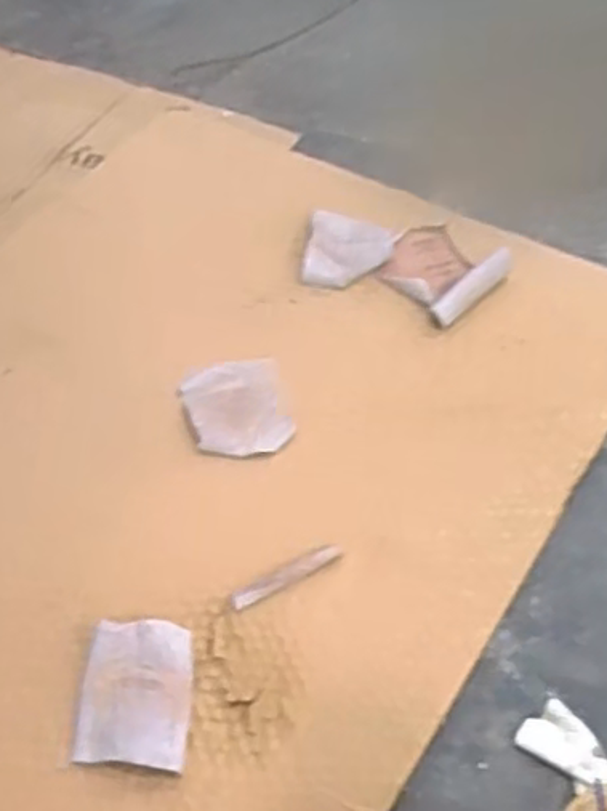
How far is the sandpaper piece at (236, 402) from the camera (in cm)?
95.4
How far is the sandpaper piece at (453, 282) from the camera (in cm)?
104.5
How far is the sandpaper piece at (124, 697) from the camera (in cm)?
76.9
